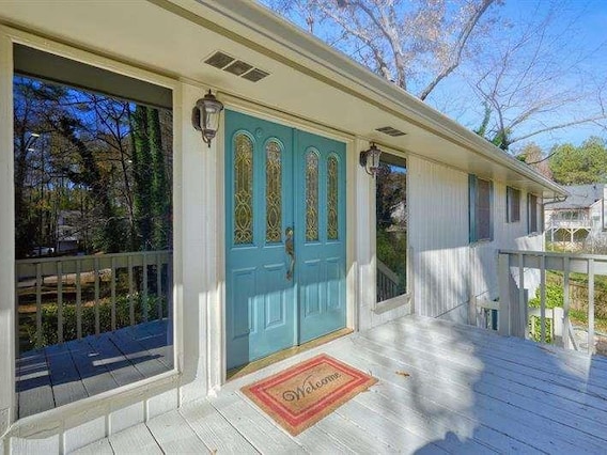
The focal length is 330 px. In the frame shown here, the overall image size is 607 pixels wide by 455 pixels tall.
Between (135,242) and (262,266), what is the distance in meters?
1.01

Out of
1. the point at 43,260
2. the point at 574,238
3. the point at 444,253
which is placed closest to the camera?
the point at 43,260

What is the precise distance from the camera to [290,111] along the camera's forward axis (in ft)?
9.06

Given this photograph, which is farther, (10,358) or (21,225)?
(21,225)

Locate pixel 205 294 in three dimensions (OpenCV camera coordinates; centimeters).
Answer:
(-65, 45, 222)

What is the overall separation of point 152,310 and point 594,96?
14.0 m

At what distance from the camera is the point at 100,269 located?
2.85 metres

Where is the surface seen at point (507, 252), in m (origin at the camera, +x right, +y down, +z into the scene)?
(2.14, 0.26, 3.52)

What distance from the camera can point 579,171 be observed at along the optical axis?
26697 millimetres

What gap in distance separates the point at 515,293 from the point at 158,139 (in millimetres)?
4887

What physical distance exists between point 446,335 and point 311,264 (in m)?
1.61

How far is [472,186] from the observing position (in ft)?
19.5

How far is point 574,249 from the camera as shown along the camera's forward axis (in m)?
22.1

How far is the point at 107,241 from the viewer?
2632 millimetres

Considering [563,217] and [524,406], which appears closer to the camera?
[524,406]

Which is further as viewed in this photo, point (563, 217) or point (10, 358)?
point (563, 217)

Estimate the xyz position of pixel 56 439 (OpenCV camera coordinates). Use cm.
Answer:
(-123, 106, 165)

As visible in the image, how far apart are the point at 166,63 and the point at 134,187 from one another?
0.95m

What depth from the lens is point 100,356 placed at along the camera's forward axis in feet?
8.12

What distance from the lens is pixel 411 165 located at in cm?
437

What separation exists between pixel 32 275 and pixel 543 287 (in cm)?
435

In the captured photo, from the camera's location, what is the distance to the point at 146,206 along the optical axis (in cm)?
239

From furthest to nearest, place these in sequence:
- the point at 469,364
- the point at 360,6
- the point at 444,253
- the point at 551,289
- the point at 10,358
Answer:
the point at 551,289 → the point at 360,6 → the point at 444,253 → the point at 469,364 → the point at 10,358
